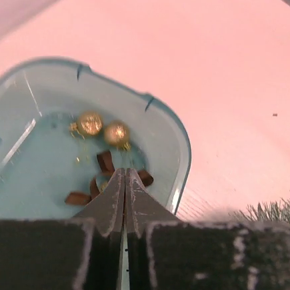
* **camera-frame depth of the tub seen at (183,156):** 318 mm.
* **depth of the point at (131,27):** 471 mm.
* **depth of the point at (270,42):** 533 mm.
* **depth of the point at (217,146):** 427 mm.
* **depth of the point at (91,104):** 367 mm.
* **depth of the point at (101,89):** 341 mm.
